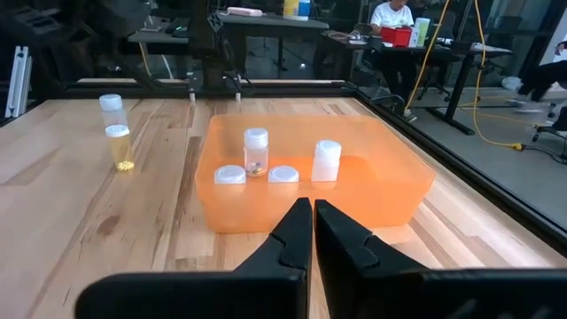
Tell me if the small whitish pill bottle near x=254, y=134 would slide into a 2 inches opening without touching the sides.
Yes.
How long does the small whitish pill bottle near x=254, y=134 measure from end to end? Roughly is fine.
3 inches.
